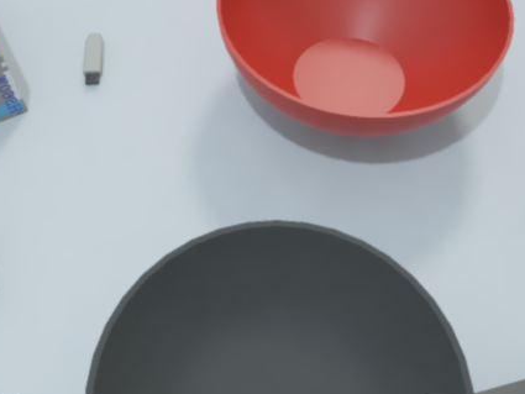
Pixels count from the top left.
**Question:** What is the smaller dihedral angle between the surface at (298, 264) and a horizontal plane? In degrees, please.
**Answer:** 53

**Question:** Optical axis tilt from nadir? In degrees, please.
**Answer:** 31

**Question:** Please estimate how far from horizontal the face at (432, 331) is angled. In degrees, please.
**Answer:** 66

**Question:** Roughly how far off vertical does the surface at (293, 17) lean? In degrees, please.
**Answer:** 47

